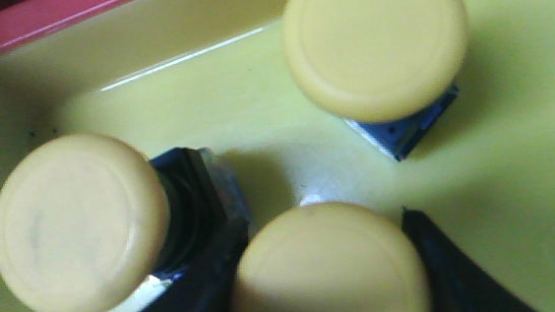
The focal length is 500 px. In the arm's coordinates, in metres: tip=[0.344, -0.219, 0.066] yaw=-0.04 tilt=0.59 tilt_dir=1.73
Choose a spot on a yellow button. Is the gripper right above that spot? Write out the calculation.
Yellow button: pixel (84, 214)
Where the gripper would land: (334, 254)
Error right in the picture ~ -0.049 m
Error up in the picture ~ 0.009 m
Picture right, in the arm's axes = (cos(yaw), sin(yaw)) = (cos(-0.04), sin(-0.04)) = (0.999, -0.040)
Picture up, in the arm's axes = (-sin(yaw), cos(yaw)) = (0.040, 0.999)
Move = error right * picture right + error up * picture up = -0.049 * (0.999, -0.040) + 0.009 * (0.040, 0.999) = (-0.049, 0.011) m
Goal = tip + move = (0.344, -0.219) + (-0.049, 0.011) = (0.295, -0.208) m
Distance to move = sqrt((-0.049)**2 + 0.011**2) = 0.050 m
Lined up (within 0.02 m)? 0.050 >= 0.02, so no
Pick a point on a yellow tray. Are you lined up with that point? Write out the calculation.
Yellow tray: pixel (532, 172)
Where the gripper would land: (334, 254)
Error right in the picture ~ 0.059 m
Error up in the picture ~ 0.022 m
Picture right, in the arm's axes = (cos(yaw), sin(yaw)) = (cos(-0.04), sin(-0.04)) = (0.999, -0.040)
Picture up, in the arm's axes = (-sin(yaw), cos(yaw)) = (0.040, 0.999)
Move = error right * picture right + error up * picture up = 0.059 * (0.999, -0.040) + 0.022 * (0.040, 0.999) = (0.060, 0.020) m
Goal = tip + move = (0.344, -0.219) + (0.060, 0.020) = (0.404, -0.199) m
Distance to move = sqrt(0.060**2 + 0.020**2) = 0.063 m
Lined up (within 0.02 m)? 0.063 >= 0.02, so no
